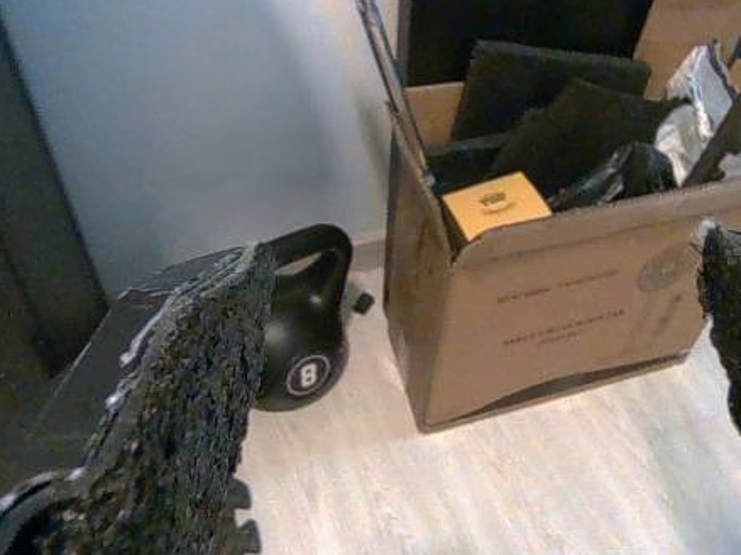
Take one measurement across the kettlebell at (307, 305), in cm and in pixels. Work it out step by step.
True size ≈ 23.0 cm
Opposite edges: (299, 406), (315, 225)
Size in pixels = √((315 - 299)² + (406 - 225)²) = 182 px
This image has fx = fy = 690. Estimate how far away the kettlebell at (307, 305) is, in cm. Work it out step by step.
Distance from the camera = focal length · true size / size in pixels = 690 · 23.0 / 182 = 87.2 cm
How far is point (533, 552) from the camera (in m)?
0.766
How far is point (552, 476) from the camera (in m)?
0.836
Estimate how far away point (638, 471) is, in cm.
85.0
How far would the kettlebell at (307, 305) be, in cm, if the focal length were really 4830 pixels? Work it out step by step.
Distance from the camera = focal length · true size / size in pixels = 4830 · 23.0 / 182 = 610.4 cm
